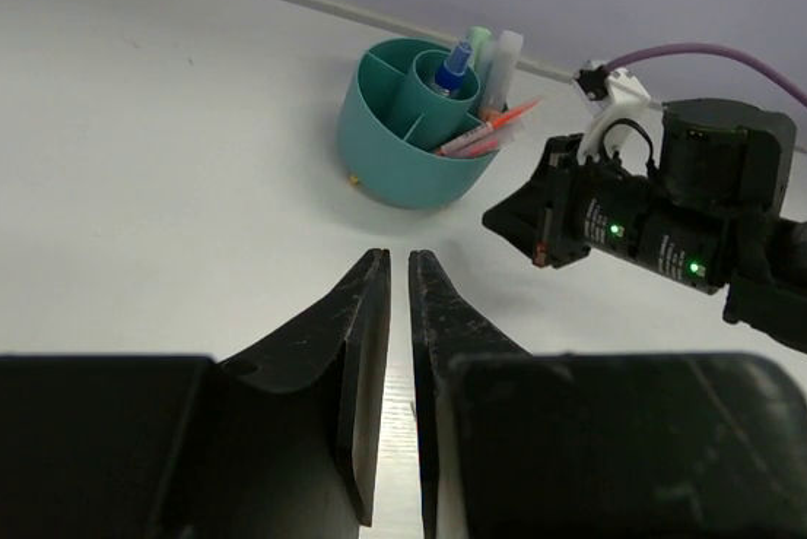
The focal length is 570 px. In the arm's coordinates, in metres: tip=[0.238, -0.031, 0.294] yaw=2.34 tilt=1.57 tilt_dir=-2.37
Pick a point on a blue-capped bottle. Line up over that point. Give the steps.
Blue-capped bottle: pixel (450, 75)
Spot straight below the gripper: (254, 491)
Offset right in the picture ≈ 0.093 m
Offset up in the picture ≈ 0.301 m
Picture right, in the arm's axes = (cos(yaw), sin(yaw)) = (cos(2.34), sin(2.34)) = (-0.696, 0.718)
Picture up, in the arm's axes = (-sin(yaw), cos(yaw)) = (-0.718, -0.696)
Move = offset right × picture right + offset up × picture up = 0.093 × (-0.696, 0.718) + 0.301 × (-0.718, -0.696) = (-0.281, -0.143) m
New position = tip + move = (0.238, -0.031) + (-0.281, -0.143) = (-0.043, -0.174) m
Length of the move = √((-0.281)² + (-0.143)²) = 0.315 m
Lined up before moving (within 0.02 m)? 0.315 ≥ 0.02, so no
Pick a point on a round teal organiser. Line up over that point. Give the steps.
Round teal organiser: pixel (426, 119)
Spot straight below the gripper: (254, 491)
Offset right in the picture ≈ 0.085 m
Offset up in the picture ≈ 0.281 m
Picture right, in the arm's axes = (cos(yaw), sin(yaw)) = (cos(2.34), sin(2.34)) = (-0.696, 0.718)
Picture up, in the arm's axes = (-sin(yaw), cos(yaw)) = (-0.718, -0.696)
Move = offset right × picture right + offset up × picture up = 0.085 × (-0.696, 0.718) + 0.281 × (-0.718, -0.696) = (-0.261, -0.135) m
New position = tip + move = (0.238, -0.031) + (-0.261, -0.135) = (-0.023, -0.166) m
Length of the move = √((-0.261)² + (-0.135)²) = 0.294 m
Lined up before moving (within 0.02 m)? 0.294 ≥ 0.02, so no
